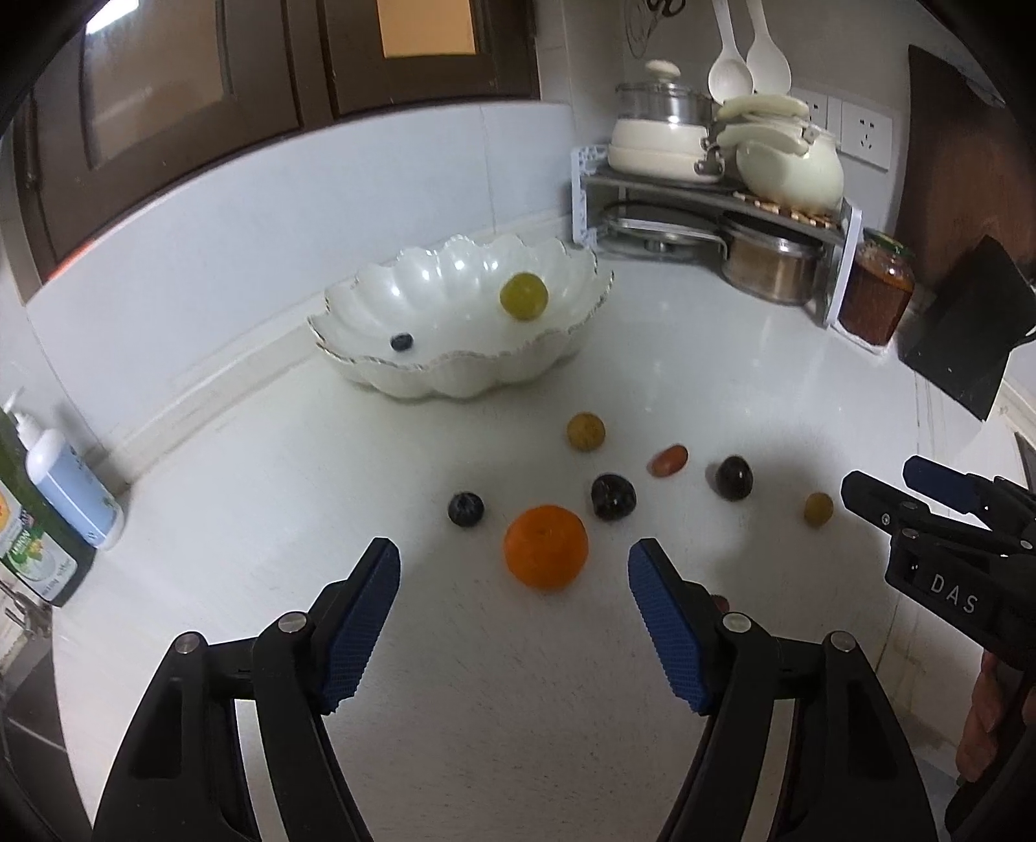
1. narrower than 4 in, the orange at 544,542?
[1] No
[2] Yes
[2] Yes
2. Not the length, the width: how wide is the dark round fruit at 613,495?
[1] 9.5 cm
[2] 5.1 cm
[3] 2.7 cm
[3] 2.7 cm
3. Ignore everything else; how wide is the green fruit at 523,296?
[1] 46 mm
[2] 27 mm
[1] 46 mm
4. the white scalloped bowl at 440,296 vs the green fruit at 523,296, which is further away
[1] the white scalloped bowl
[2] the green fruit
[1] the white scalloped bowl
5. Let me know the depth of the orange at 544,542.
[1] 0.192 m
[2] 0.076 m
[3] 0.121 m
[1] 0.192 m
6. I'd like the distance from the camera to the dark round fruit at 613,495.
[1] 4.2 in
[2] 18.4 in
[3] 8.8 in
[3] 8.8 in
